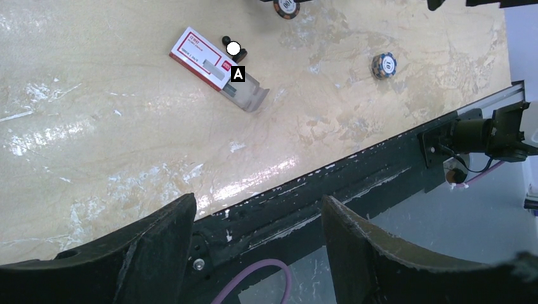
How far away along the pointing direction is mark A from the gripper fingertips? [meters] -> 0.230 m.
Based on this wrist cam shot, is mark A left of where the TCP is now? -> Yes.
